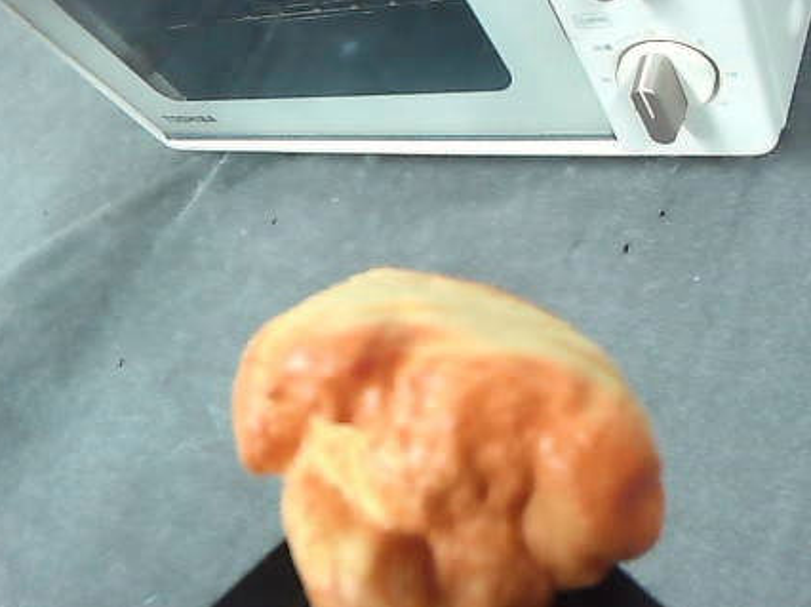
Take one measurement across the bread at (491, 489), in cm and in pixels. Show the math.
Actual size: about 4.0 cm
Edges: (300, 578), (647, 418)
Apparent size = sqrt((647 - 300)^2 + (578 - 418)^2) = 382 px
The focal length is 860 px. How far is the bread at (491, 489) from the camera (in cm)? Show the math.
Distance = focal length * actual size / apparent size = 860 * 4.0 / 382 = 9.0 cm
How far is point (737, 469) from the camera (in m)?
0.320
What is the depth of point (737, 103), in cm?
31.7
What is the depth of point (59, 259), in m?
0.588
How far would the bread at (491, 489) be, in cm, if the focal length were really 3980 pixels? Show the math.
Distance = focal length * actual size / apparent size = 3980 * 4.0 / 382 = 41.7 cm
